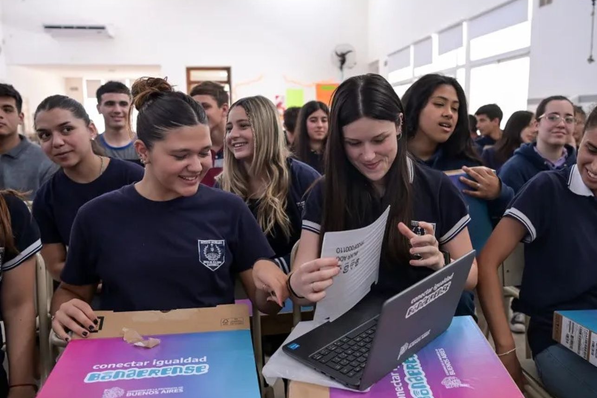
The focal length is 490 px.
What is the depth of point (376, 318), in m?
0.905
